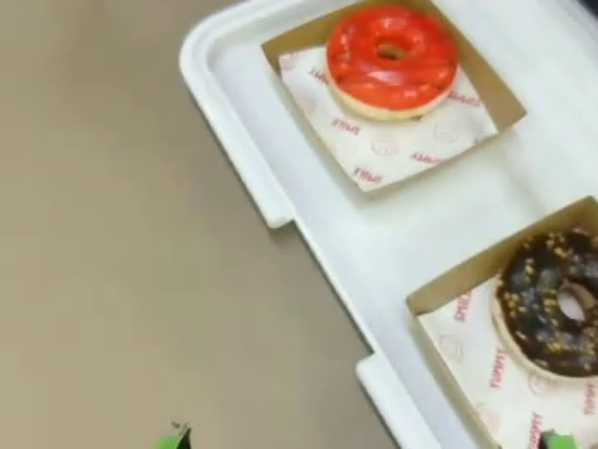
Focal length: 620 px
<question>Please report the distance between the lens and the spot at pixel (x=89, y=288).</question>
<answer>15.5 inches.</answer>
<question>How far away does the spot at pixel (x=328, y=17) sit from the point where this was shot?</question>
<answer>17.4 inches.</answer>
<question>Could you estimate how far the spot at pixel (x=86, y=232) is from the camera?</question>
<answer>16.3 inches.</answer>
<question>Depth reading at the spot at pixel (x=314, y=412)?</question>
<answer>13.8 inches.</answer>
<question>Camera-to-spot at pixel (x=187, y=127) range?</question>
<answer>17.5 inches.</answer>
